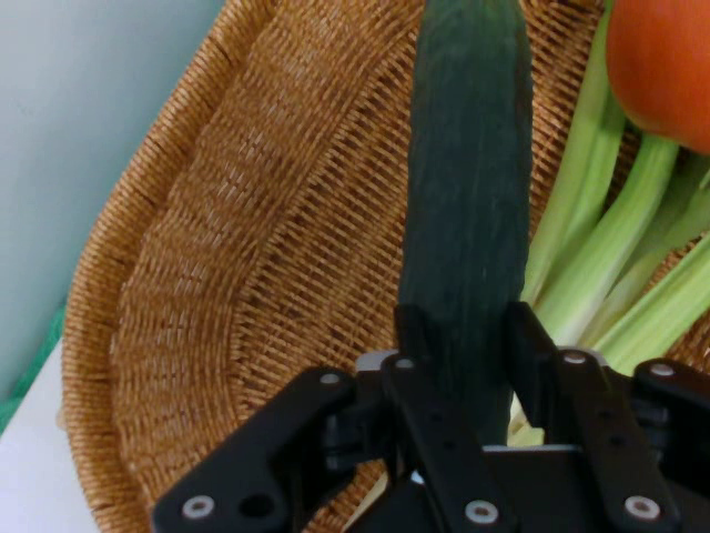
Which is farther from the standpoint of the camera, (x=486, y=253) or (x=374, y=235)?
(x=374, y=235)

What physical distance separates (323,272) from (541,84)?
13.4 cm

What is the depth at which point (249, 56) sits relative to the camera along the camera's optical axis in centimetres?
27.6

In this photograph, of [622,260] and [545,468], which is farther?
[622,260]

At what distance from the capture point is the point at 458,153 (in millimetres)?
183

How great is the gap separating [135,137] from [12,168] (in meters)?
0.061

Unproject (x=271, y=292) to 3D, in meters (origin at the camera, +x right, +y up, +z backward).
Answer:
(-0.041, -0.013, -0.322)

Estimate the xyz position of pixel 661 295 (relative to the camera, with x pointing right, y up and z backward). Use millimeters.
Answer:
(114, -11, -253)

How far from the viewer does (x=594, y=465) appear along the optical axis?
105 mm

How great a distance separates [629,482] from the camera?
0.329ft

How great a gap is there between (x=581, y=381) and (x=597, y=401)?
13mm

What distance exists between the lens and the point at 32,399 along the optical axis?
0.352 metres

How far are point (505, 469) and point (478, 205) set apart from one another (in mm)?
84

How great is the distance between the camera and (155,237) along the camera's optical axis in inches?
11.21

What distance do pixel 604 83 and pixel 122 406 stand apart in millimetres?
246

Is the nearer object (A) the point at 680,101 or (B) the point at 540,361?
(B) the point at 540,361

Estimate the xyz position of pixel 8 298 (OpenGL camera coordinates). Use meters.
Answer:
(-0.182, -0.017, -0.355)

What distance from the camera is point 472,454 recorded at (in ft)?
0.355

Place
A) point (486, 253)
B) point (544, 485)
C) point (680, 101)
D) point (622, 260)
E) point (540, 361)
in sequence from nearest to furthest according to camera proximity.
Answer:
point (544, 485) → point (540, 361) → point (486, 253) → point (680, 101) → point (622, 260)

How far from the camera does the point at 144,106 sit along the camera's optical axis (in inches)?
13.89

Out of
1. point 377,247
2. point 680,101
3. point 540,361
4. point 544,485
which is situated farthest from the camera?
point 377,247

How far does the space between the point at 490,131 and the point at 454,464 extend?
4.10 inches

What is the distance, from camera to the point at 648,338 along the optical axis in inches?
9.97
